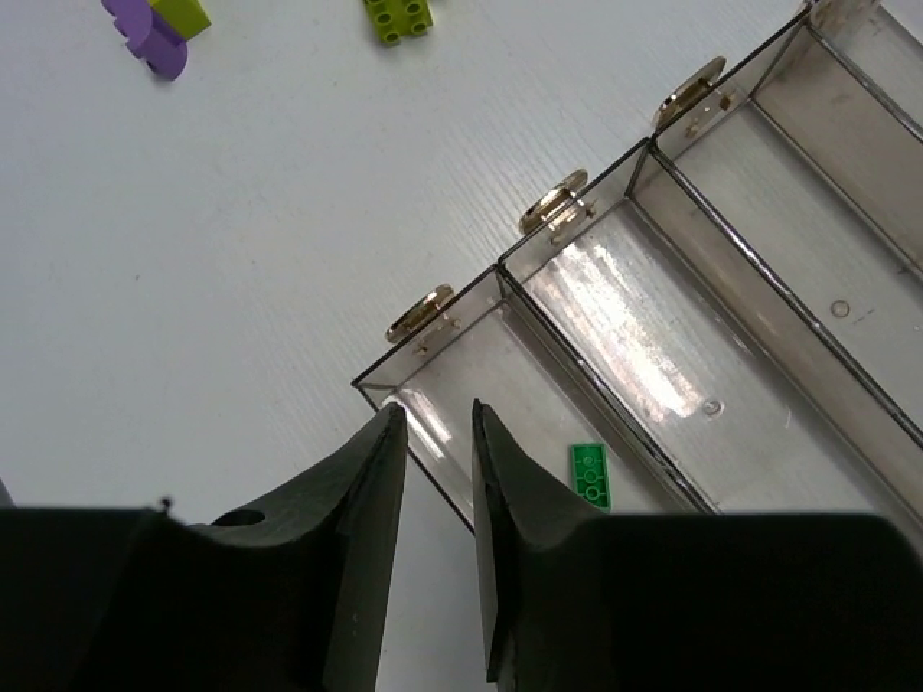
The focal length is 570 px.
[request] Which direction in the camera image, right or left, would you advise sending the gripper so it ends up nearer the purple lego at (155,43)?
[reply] left
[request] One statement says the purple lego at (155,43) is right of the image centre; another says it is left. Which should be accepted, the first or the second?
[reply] the second
